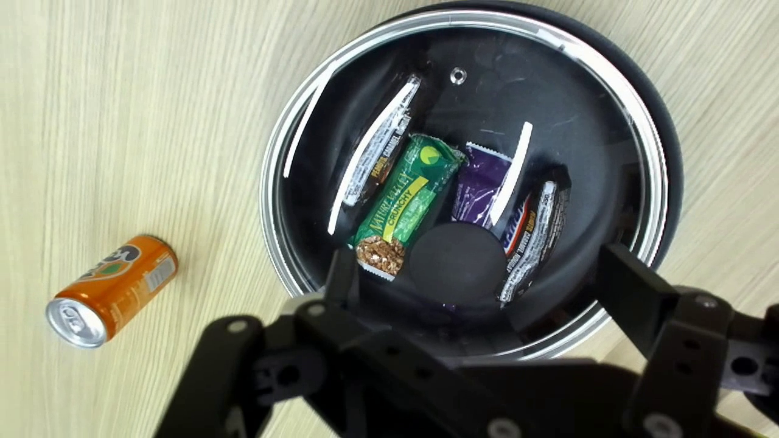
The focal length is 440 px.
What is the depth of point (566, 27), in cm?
24.8
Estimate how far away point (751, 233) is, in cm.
35.0
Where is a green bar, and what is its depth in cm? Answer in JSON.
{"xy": [409, 195], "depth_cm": 34.7}
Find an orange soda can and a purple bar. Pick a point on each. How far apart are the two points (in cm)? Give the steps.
Orange soda can: pixel (116, 291), depth ≈ 38.1 cm
Purple bar: pixel (481, 180), depth ≈ 33.4 cm
Difference in the image plane ≈ 31.7 cm
Depth difference = 38.1 - 33.4 = 4.7 cm
Straight-line distance = √(difference in the image plane² + depth difference²) = √(31.7² + 4.7²) = 32.0 cm
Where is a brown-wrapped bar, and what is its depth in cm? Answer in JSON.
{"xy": [383, 149], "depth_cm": 33.7}
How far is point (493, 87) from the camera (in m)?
0.326
